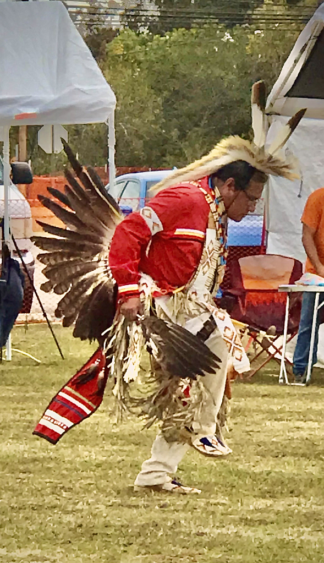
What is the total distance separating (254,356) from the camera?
607 inches

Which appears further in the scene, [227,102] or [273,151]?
[227,102]

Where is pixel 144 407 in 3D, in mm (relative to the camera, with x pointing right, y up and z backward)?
(-70, -503, -8362)

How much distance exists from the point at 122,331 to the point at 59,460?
2051 millimetres

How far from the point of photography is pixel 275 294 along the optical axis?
16.0 metres

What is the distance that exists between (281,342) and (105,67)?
159ft

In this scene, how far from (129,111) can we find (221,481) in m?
50.3

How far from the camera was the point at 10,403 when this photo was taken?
12926 millimetres

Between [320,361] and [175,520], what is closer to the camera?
[175,520]

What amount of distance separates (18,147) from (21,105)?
90.7 feet

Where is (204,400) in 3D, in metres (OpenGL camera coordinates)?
(0.17, -0.48, -8.44)

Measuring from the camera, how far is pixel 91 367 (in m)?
8.53

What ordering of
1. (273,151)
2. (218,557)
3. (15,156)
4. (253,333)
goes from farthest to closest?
(15,156)
(253,333)
(273,151)
(218,557)

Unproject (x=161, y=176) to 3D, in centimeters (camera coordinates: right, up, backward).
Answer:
(-1, 141, -2805)

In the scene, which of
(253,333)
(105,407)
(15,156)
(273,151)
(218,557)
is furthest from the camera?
(15,156)

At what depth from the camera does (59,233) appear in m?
8.52

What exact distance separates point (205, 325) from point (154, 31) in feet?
193

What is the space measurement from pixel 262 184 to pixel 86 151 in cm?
5015

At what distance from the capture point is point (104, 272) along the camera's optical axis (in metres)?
8.40

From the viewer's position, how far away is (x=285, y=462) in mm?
10121

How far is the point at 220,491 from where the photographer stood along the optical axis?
353 inches

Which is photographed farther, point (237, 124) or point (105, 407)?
point (237, 124)

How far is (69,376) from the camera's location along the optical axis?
48.2ft
